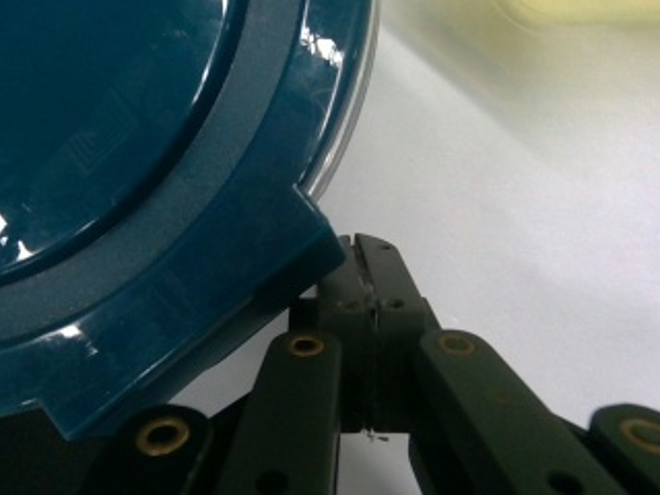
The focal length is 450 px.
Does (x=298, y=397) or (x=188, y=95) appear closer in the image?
(x=298, y=397)

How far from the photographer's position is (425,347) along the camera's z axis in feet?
0.235

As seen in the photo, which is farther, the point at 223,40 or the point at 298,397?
the point at 223,40

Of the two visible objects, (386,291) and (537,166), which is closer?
(386,291)

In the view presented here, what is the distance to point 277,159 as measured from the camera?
78 millimetres

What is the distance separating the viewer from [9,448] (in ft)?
0.448

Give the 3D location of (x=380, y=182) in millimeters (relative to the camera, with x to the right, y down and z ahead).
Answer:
(15, -19, 134)

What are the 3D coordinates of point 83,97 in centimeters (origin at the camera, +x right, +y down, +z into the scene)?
(-5.0, -3.1, 8.9)

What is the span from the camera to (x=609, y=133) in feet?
0.423

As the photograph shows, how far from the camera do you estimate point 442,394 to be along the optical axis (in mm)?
64

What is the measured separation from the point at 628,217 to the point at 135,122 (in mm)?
129

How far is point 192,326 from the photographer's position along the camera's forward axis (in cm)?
7.3

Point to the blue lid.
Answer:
(87,155)

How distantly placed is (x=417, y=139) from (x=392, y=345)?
74mm

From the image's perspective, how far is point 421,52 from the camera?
0.136m

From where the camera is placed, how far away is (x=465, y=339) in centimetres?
7.5

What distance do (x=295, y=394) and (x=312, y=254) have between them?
0.024 metres

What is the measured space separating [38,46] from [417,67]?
9.9 centimetres
